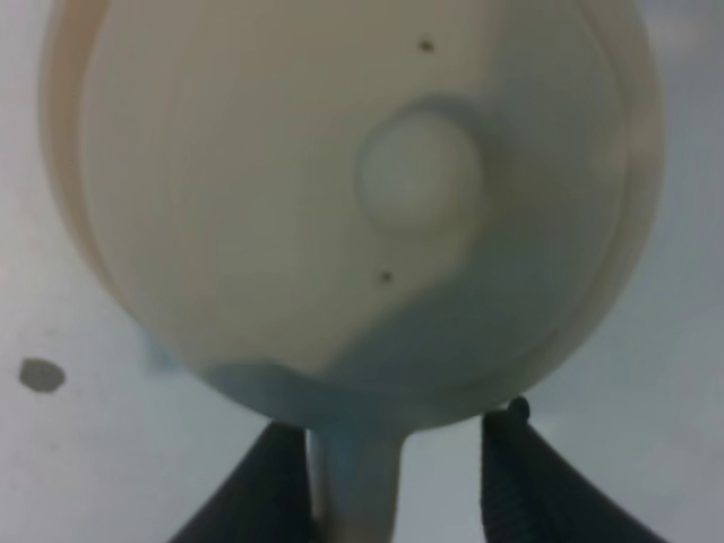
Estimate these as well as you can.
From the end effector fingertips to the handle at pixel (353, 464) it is 0.5in.
